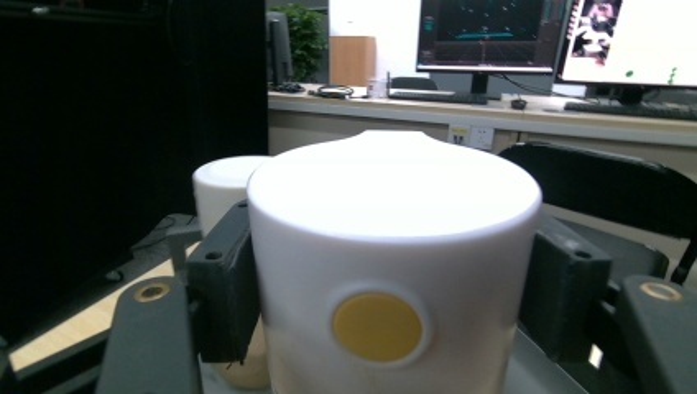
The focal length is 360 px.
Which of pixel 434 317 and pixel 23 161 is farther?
pixel 23 161

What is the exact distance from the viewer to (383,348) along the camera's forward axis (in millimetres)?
66

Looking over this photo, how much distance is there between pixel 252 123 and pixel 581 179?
3.878 ft

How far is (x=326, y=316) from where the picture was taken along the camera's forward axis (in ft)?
0.219

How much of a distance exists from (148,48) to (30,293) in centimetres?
98.2

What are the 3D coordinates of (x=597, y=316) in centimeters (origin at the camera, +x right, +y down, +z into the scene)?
(5.1, 2.4, 7.2)

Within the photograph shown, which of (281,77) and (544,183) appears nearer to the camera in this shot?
(544,183)

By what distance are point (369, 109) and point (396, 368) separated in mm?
1545

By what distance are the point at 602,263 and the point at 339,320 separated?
0.175 feet

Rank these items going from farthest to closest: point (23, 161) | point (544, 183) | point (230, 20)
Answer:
point (230, 20) → point (23, 161) → point (544, 183)

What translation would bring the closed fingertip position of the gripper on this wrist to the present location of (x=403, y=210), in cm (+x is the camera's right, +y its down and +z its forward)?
(0.1, -0.4, -4.7)

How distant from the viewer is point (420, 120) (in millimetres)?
1498

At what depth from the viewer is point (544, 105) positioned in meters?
1.489

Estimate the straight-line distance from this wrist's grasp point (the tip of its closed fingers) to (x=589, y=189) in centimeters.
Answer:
89.2

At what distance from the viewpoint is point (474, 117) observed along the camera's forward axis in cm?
141.6

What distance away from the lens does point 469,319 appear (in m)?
0.067

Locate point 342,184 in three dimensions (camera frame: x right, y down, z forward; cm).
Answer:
(-0.1, -0.3, 7.6)

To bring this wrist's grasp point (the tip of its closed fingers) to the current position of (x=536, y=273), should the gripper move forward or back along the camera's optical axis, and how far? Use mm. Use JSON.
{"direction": "back", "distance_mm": 31}

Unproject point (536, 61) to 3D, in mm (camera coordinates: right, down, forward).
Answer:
(824, -592, 1551)

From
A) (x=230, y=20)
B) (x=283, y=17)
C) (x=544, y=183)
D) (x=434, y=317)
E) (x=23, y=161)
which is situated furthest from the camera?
(x=283, y=17)

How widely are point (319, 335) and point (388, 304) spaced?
16mm

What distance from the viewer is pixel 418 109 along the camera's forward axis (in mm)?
1495

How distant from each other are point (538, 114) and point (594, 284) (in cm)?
148.0

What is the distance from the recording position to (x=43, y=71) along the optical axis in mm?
1102

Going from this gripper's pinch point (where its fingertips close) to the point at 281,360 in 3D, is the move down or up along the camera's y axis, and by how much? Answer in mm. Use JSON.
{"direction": "down", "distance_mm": 30}

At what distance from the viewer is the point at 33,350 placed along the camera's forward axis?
40.5 centimetres
